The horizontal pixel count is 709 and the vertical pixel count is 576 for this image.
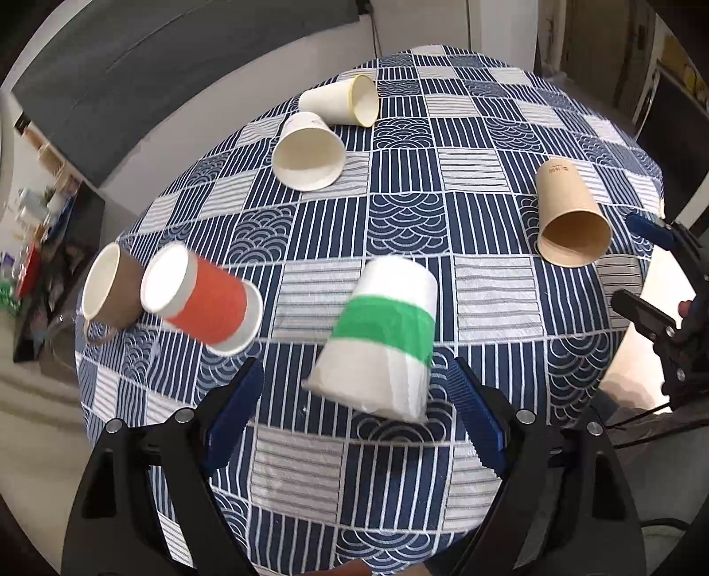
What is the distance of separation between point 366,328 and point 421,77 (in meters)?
0.462

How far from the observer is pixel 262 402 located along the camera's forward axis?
0.652 feet

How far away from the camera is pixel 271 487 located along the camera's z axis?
0.166 metres

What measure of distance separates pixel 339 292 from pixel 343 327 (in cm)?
7.5

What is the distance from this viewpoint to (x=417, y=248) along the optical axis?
0.746 feet

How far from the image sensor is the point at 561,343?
0.543 ft

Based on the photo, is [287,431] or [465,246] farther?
[465,246]

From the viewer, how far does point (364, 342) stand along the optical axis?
14.0 centimetres

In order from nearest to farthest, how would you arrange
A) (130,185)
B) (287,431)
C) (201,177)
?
(287,431) < (201,177) < (130,185)

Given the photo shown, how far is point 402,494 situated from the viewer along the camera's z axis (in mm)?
149

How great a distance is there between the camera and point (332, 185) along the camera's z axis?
0.279 m

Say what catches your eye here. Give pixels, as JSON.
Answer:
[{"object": "brown mug", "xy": [110, 288]}]

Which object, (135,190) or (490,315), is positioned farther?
(135,190)

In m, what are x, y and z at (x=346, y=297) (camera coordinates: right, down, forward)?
(-0.006, 0.007, 0.222)

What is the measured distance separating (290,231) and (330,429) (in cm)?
18.6

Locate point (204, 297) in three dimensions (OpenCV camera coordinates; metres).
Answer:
(-0.103, 0.006, 0.169)

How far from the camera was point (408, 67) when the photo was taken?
39.3cm

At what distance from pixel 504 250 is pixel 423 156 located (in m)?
0.140
